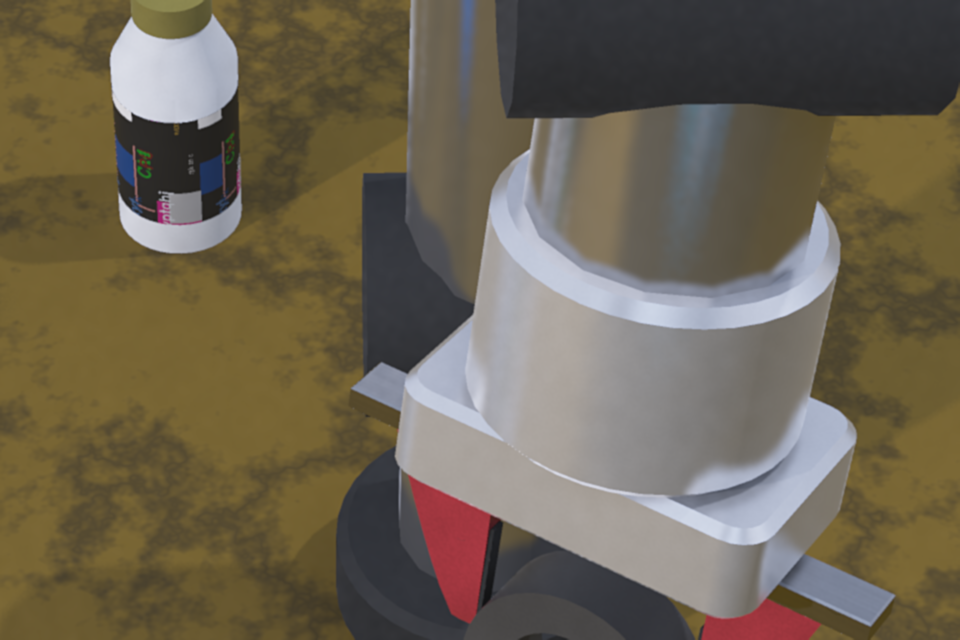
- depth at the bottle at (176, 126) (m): 1.25
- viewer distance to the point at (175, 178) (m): 1.27
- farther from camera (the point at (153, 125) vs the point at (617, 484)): point at (153, 125)
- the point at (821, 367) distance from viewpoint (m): 1.26
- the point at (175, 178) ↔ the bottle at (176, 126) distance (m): 0.03
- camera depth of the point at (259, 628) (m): 1.16
